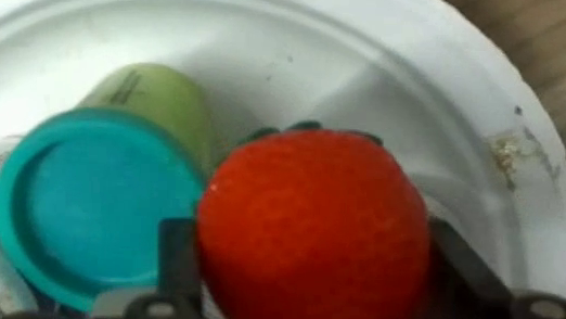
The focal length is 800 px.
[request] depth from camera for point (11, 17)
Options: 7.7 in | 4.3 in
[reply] 7.7 in
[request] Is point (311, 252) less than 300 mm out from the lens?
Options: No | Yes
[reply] Yes
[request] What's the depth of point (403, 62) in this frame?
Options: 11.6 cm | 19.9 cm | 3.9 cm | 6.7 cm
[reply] 19.9 cm
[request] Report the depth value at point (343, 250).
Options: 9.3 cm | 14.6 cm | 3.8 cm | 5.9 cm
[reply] 14.6 cm
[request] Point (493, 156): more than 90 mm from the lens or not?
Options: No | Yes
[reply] Yes
